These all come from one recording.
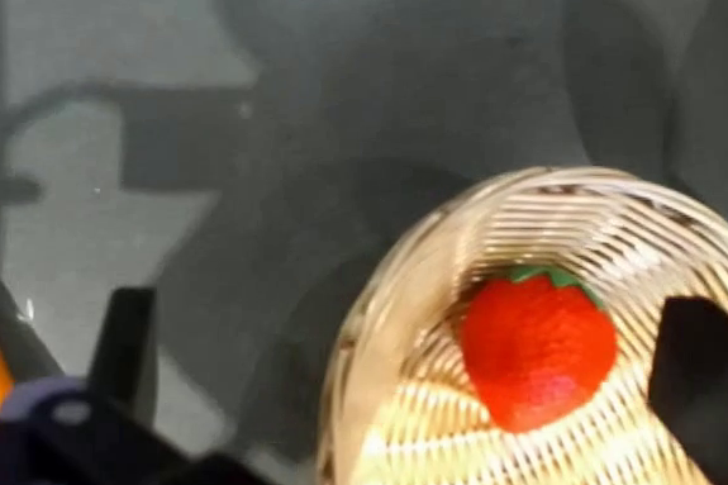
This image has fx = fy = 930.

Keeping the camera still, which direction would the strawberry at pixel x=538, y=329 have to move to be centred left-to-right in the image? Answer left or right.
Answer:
Left.
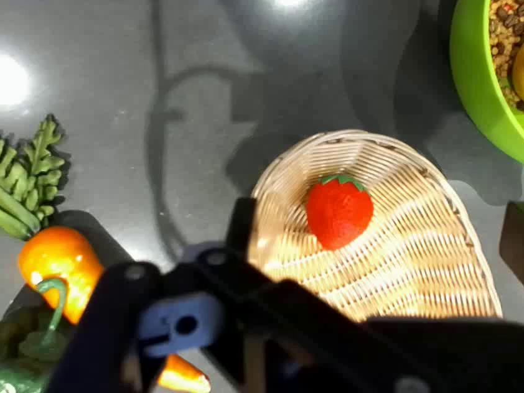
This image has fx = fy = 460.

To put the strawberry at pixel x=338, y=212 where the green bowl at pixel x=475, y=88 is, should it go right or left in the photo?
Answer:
Right.
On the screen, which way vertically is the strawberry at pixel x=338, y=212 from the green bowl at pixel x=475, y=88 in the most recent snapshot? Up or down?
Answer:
Down.
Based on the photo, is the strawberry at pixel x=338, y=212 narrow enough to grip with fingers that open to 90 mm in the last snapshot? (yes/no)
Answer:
Yes.
